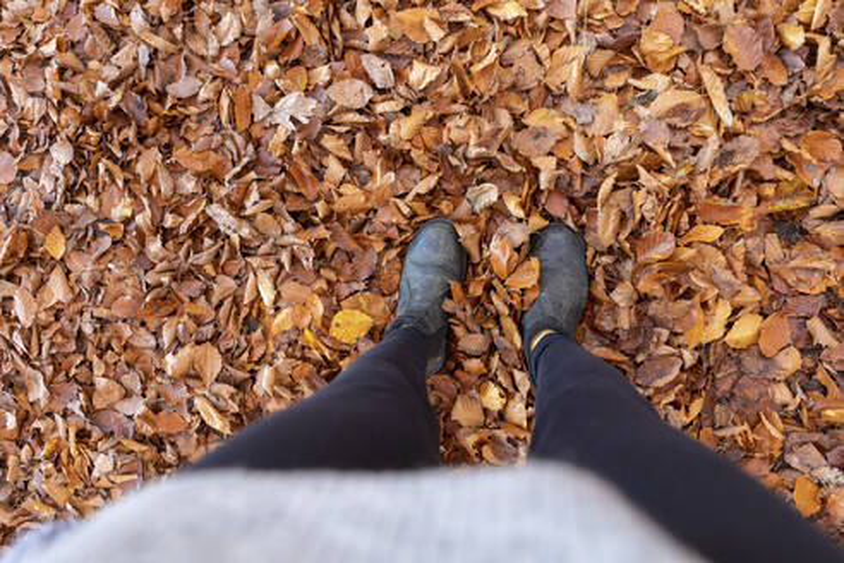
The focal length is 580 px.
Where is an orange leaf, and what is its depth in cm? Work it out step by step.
Position in the image: (743, 45)
Edges: (735, 21), (752, 69)
Apparent size = √((752 − 735)² + (69 − 21)²) = 51 px
Actual size ≈ 8.4 cm
Depth = focal length × actual size ÷ apparent size = 580 × 8.4 ÷ 51 = 95.5 cm
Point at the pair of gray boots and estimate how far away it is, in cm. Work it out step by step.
Position in the image: (452, 265)
Edges: (400, 289), (587, 278)
Apparent size = √((587 − 400)² + (289 − 278)²) = 187 px
Actual size ≈ 32.8 cm
Depth = focal length × actual size ÷ apparent size = 580 × 32.8 ÷ 187 = 101.7 cm
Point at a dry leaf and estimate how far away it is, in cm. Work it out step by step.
Position in the image: (716, 95)
Edges: (704, 66), (731, 126)
Apparent size = √((731 − 704)² + (126 − 66)²) = 66 px
Actual size ≈ 10.9 cm
Depth = focal length × actual size ÷ apparent size = 580 × 10.9 ÷ 66 = 95.8 cm
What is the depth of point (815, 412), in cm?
97.5
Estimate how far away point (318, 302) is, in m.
1.06
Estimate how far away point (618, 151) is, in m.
0.98
